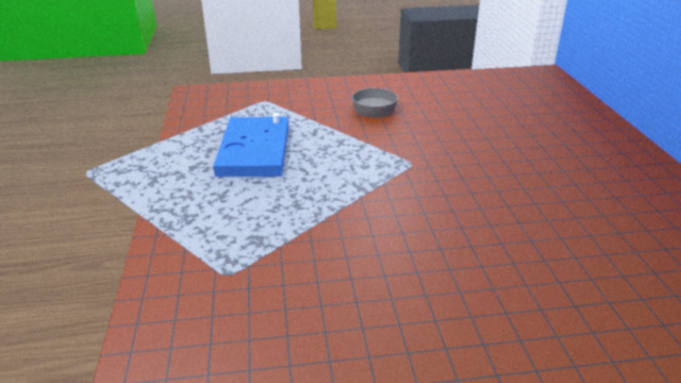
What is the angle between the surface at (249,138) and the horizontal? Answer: 1°.
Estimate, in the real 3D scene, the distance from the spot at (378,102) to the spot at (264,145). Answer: 29.8 centimeters.
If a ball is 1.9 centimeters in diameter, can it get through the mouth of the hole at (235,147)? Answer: Yes.
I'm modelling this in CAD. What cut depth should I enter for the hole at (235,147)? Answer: 0.5 centimeters.
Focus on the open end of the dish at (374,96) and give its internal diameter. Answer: 8.9 centimeters.
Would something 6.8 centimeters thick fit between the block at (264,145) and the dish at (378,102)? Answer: Yes.
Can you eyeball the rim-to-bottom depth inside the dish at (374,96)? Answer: 2.0 centimeters.
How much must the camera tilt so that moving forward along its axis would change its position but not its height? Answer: 33°.
